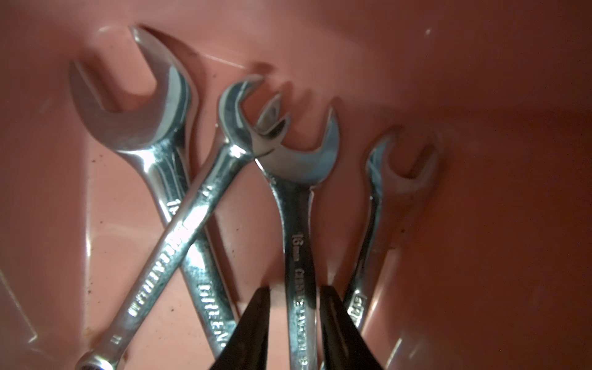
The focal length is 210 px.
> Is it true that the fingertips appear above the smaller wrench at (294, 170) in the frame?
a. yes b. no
b
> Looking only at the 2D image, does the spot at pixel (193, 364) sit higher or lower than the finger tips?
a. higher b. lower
b
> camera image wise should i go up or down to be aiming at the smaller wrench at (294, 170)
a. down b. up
b
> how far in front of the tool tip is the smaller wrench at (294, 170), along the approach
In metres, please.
0.013 m
